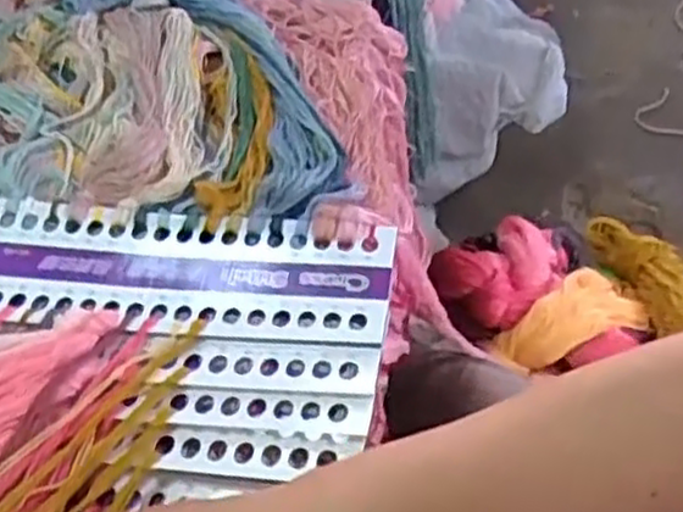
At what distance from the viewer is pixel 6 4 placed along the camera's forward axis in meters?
0.665

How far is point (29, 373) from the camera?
427mm

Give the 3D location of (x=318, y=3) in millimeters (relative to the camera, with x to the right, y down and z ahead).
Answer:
(-17, -189, 652)

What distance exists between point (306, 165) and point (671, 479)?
27.8 centimetres

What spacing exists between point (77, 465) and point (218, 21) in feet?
1.045

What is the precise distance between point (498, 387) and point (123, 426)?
45.0cm

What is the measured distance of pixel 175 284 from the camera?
48.3 centimetres

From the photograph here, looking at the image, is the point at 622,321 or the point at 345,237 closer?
the point at 345,237

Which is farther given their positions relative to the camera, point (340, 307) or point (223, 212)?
point (223, 212)

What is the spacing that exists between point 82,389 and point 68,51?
0.894 ft

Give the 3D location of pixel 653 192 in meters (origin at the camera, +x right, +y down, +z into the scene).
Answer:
(0.492, -0.101, 1.392)

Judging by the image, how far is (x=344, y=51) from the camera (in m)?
0.619

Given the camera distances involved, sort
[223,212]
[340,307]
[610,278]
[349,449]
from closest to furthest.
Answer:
[349,449] < [340,307] < [223,212] < [610,278]

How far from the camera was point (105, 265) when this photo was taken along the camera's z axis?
1.602 feet

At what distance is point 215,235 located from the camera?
499 millimetres

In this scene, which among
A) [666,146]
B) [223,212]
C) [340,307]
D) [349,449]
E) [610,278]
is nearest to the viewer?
[349,449]

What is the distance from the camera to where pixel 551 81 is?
3.961 feet

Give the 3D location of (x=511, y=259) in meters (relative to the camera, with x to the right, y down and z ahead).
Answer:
(0.197, 0.004, 1.015)

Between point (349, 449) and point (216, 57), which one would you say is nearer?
point (349, 449)

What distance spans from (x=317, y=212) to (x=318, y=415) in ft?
0.421

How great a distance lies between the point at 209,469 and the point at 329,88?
271 mm

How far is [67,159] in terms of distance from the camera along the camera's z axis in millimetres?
527

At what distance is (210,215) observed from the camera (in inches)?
19.91
